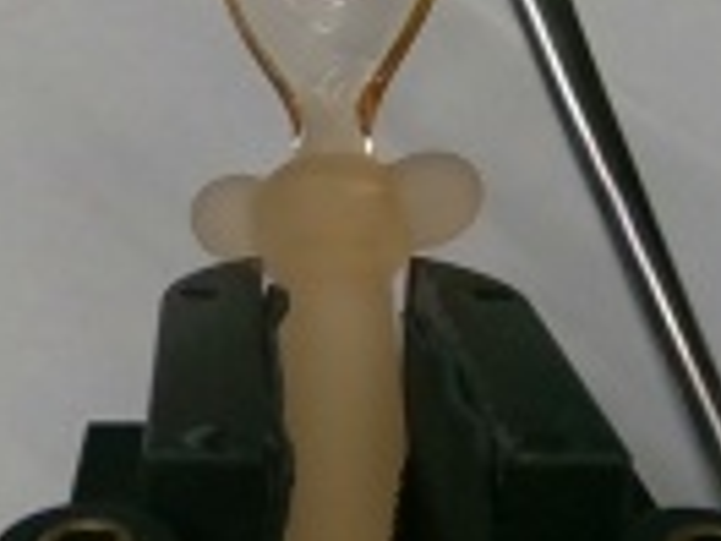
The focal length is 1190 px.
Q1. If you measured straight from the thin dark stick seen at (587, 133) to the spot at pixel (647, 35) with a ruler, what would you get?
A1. 2.1 cm

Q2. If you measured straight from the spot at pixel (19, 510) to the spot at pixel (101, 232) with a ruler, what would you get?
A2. 4.3 cm

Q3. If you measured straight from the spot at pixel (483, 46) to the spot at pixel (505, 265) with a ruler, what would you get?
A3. 3.9 cm

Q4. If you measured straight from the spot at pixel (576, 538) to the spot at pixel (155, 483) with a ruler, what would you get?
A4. 2.5 cm

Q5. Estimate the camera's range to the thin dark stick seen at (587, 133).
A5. 18.2 cm

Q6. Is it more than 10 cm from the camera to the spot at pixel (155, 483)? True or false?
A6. False

